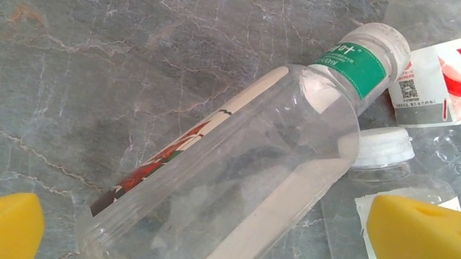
Before approaching the bottle at (192, 219), the arm must first move 5 mm left and 34 mm down.
Right now, the white label at (432, 93) is 177 mm from the gripper tips.
The depth of the bottle at (192, 219) is 133 mm.
